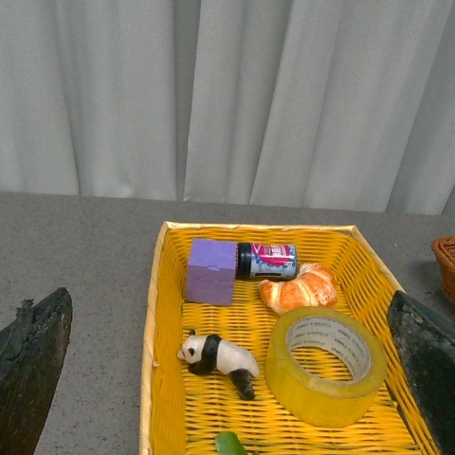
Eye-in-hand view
Q1. Aligning with the yellow tray @ x=187, y=408. Lateral correction? Vertical correction? Reply in plain English.
A1. For the TCP to aim directly at the yellow tray @ x=187, y=408, the required in-plane correction is 1.4cm to the left and 26.0cm down.

Q2. In the wrist cam view, is the tape @ x=321, y=402 up or down from where the gripper points, and by how much? Reply in plain English.
A2. In the end effector frame, the vertical misalignment between the approach axis and the tape @ x=321, y=402 is 23.3cm down.

Q3. Tell me how much farther the gripper must advance to line up with the yellow tray @ x=187, y=408. Reply in plain English.
A3. In the gripper's forward direction, the gap from the tips to the yellow tray @ x=187, y=408 measures 15.1cm.

Q4. Align with the tape @ x=321, y=402: left or right? Reply in plain English.
A4. To center on the tape @ x=321, y=402, the arm must translate right.

Q5. In the direction the gripper is pointing, how far off is the tape @ x=321, y=402? Reply in plain English.
A5. Projected onto the approach axis, the distance from the fingertips to the tape @ x=321, y=402 comes to 13.7cm.

